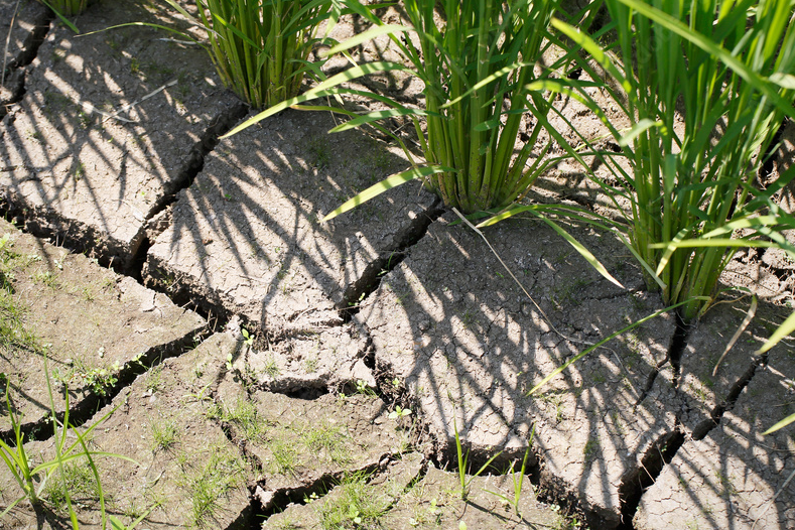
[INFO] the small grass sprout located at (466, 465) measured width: 3.4 centimetres
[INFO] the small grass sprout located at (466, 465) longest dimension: 5.5 centimetres
